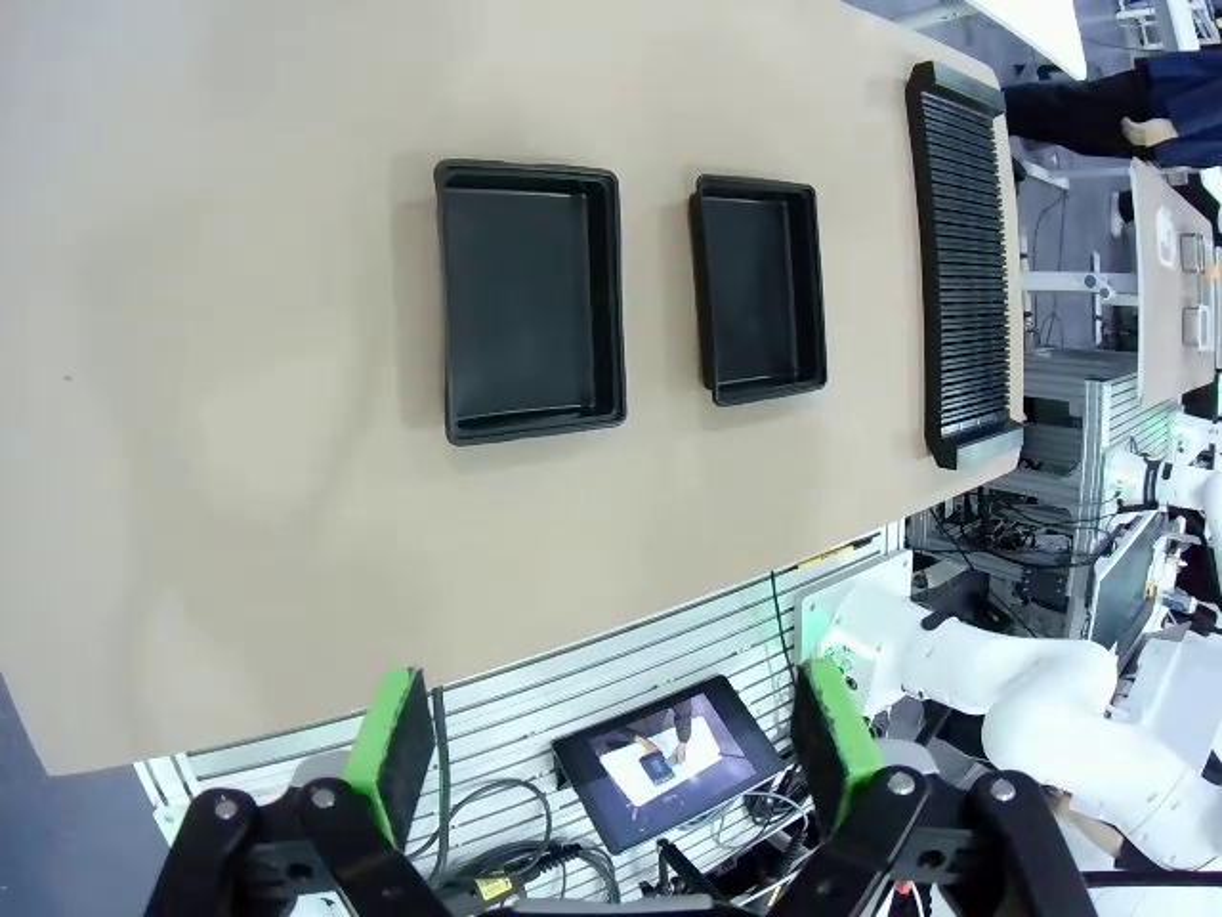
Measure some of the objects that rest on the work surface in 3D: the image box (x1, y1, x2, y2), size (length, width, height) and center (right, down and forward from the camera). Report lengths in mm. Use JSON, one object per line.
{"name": "black rectangular tray", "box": [435, 160, 626, 445], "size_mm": [190, 136, 28], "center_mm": [-59, -113, 478]}
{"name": "black rectangular tray", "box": [689, 176, 827, 405], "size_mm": [190, 146, 30], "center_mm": [126, -149, 580]}

